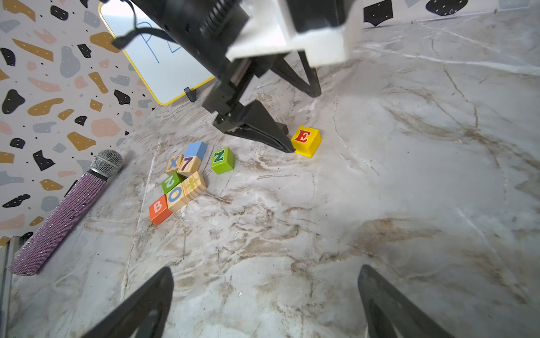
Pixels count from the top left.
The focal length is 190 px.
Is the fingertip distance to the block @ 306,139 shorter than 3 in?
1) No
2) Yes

1)

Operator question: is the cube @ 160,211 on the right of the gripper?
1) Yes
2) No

2)

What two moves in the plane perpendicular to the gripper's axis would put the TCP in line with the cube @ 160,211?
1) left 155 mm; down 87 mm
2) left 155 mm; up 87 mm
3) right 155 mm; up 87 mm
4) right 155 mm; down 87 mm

1)

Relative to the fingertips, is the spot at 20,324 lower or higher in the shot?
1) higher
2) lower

2)

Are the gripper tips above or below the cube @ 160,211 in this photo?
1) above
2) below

2)

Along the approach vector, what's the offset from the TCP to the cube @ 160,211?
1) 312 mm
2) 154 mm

2)

